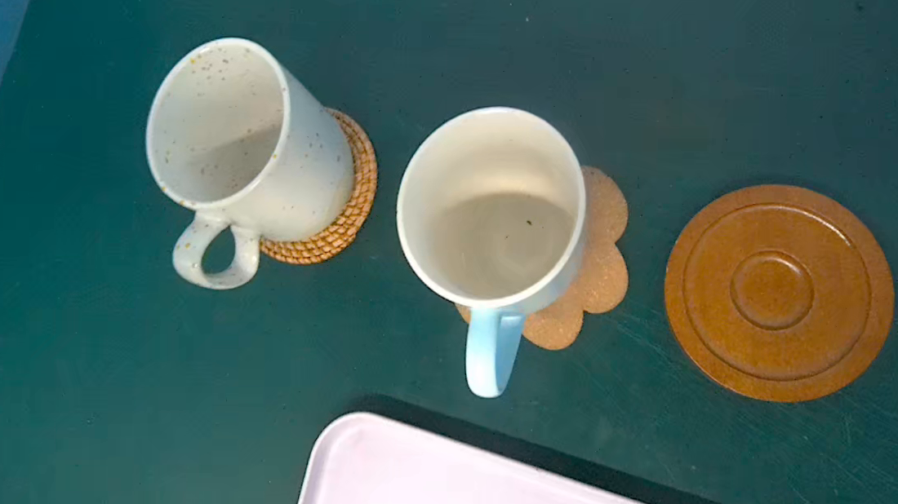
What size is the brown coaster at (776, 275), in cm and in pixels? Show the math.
Real size ≈ 11.0 cm
Opposite edges: (769, 400), (789, 186)
Size in the image = √((789 − 769)² + (400 − 186)²) = 215 px
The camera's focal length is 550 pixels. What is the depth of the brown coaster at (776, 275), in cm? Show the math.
Depth = focal length × real size ÷ size in the image = 550 × 11.0 ÷ 215 = 28.1 cm
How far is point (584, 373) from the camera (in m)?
0.32
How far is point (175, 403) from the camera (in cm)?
39.3
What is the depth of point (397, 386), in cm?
35.2
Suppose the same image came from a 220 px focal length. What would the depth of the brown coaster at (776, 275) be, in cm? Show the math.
Depth = focal length × real size ÷ size in the image = 220 × 11.0 ÷ 215 = 11.3 cm
